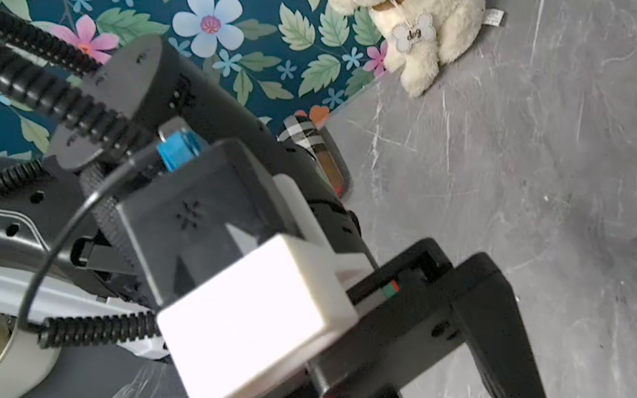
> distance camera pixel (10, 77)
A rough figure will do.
Approx. 5 inches
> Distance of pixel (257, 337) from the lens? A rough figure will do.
Approx. 4 inches
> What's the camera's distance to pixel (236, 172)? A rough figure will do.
Approx. 4 inches
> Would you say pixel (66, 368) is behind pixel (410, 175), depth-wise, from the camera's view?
Yes
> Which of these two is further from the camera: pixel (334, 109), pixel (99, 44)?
Pixel (334, 109)
